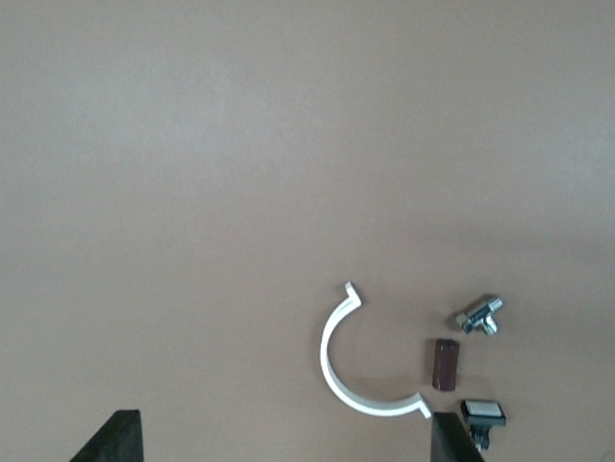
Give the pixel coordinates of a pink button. pink button not found
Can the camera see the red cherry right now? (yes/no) no
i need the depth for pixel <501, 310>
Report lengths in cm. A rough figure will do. 61
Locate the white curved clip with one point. <331, 372>
